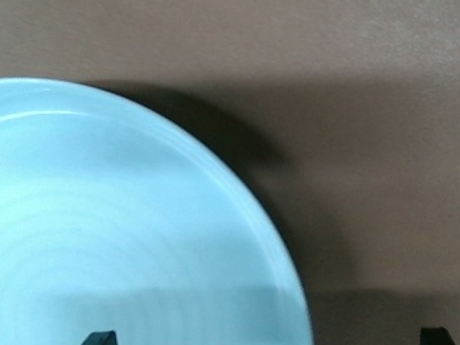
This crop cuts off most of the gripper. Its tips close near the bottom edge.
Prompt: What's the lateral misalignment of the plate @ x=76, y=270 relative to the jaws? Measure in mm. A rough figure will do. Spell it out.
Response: seventy-two millimetres to the left

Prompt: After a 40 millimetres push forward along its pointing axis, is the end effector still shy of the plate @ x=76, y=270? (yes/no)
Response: no

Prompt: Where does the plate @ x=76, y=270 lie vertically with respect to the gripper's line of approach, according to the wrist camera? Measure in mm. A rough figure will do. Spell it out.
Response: fourteen millimetres up

